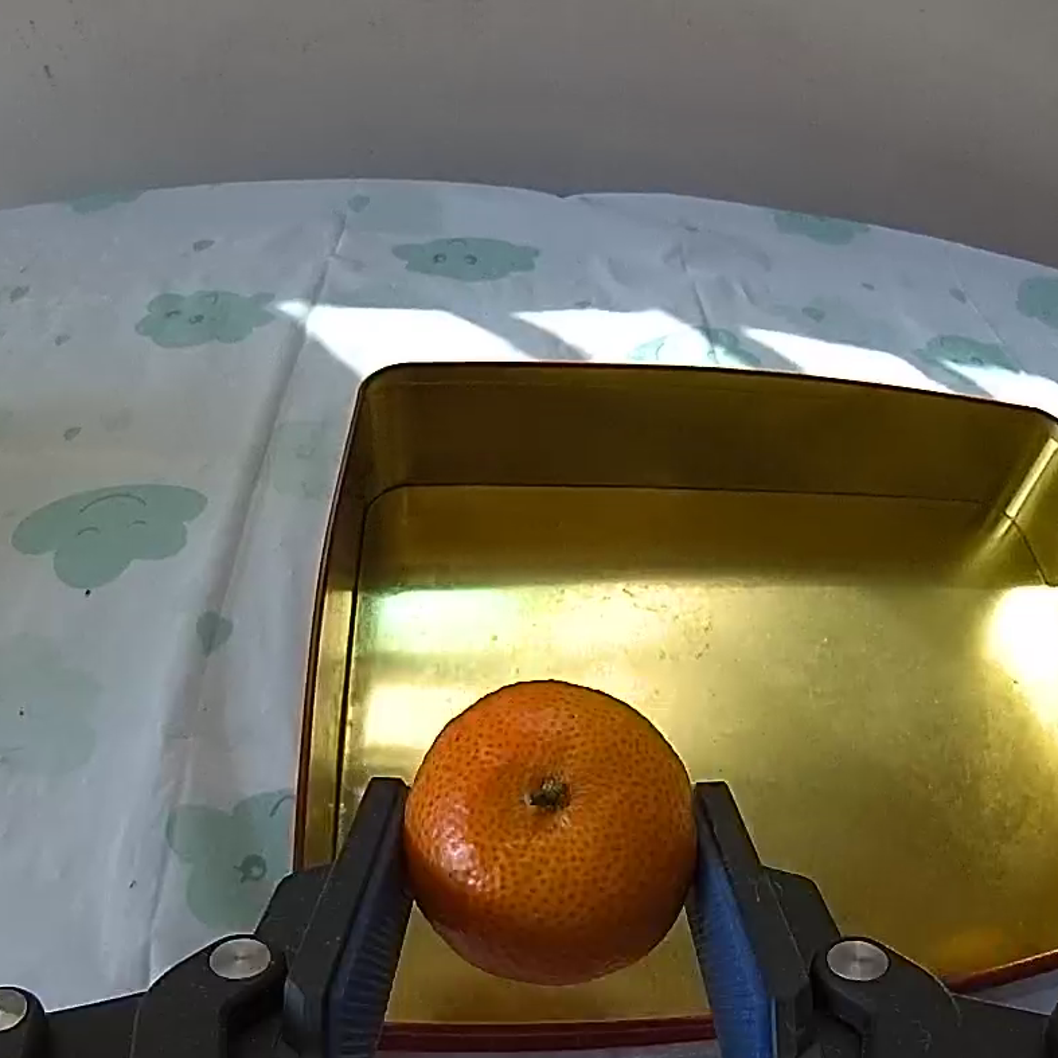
farther from lens, the cloud-print cloth at (6,746) or the orange at (551,850):
the cloud-print cloth
the orange at (551,850) measured width:
1.4 inches
